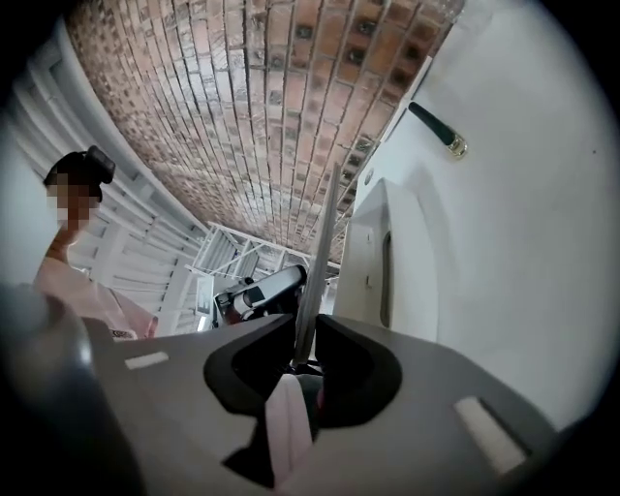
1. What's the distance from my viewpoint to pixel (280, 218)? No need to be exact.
Roughly 103 cm.
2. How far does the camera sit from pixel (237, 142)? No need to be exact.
Roughly 49 cm.
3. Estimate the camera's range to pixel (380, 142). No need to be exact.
Roughly 36 cm.
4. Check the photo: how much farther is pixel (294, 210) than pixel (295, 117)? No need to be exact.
Roughly 52 cm.
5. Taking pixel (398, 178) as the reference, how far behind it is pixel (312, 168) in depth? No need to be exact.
Roughly 30 cm.
